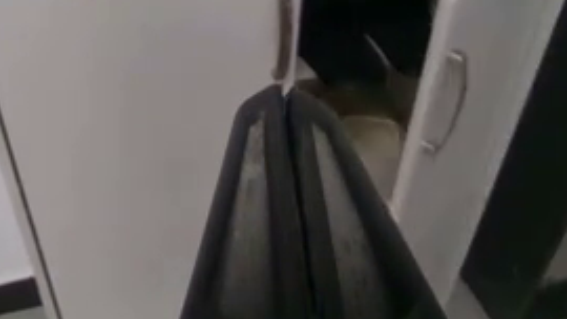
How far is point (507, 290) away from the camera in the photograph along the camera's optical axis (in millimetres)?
1064

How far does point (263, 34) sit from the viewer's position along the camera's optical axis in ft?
1.751

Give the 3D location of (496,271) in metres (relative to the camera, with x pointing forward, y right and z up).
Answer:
(1.076, 0.320, -0.169)

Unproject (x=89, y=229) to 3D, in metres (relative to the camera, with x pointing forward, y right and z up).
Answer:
(0.608, -0.175, -0.063)

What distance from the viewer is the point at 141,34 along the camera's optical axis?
1.612 feet

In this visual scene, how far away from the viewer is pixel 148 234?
644 millimetres

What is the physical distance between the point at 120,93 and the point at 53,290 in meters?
0.233

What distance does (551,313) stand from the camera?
1103mm

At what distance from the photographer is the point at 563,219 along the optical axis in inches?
35.57

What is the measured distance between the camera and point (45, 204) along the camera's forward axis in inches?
22.31

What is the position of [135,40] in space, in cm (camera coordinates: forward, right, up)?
(49.2, -10.9, 8.7)

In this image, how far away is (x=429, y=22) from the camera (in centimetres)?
73.5

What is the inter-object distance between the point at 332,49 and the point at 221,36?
193mm

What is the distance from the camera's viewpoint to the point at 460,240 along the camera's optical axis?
85.0 centimetres
